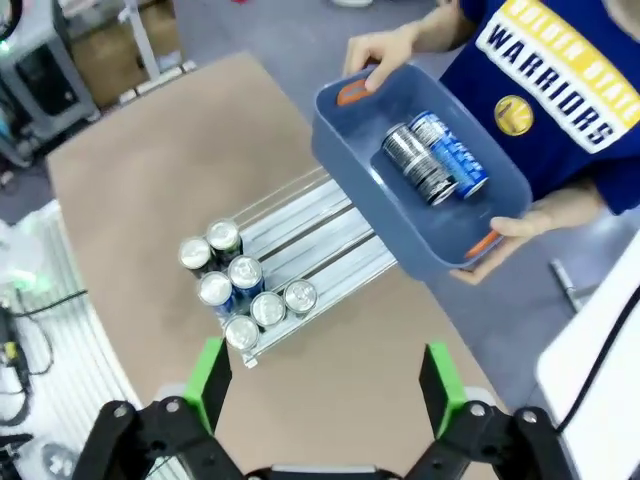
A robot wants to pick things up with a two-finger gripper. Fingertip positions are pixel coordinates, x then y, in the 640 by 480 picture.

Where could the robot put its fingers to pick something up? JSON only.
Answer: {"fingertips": [[278, 332], [280, 286]]}

